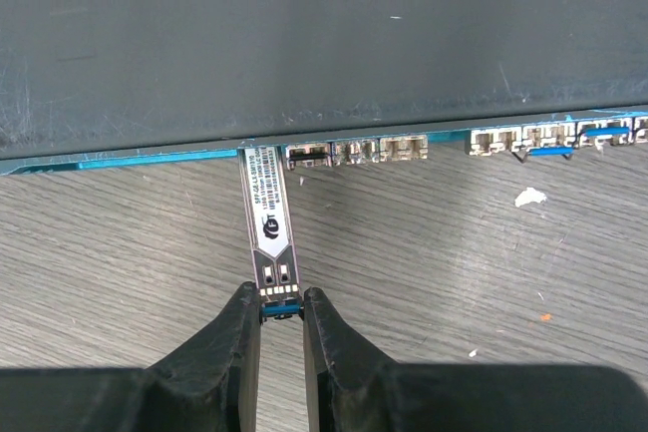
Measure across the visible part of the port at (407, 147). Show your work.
True size ~ 1.3 cm
Edges: (380, 149), (427, 146)
Size in the image = sqrt((427 - 380)**2 + (149 - 146)**2) = 47 px
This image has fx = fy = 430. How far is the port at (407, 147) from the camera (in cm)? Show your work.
Depth = focal length * true size / size in the image = 430 * 1.3 / 47 = 11.9 cm
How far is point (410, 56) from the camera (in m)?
0.11
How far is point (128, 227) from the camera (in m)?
0.18
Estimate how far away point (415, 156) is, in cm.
13.1
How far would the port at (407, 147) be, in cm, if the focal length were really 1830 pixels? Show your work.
Depth = focal length * true size / size in the image = 1830 * 1.3 / 47 = 50.6 cm
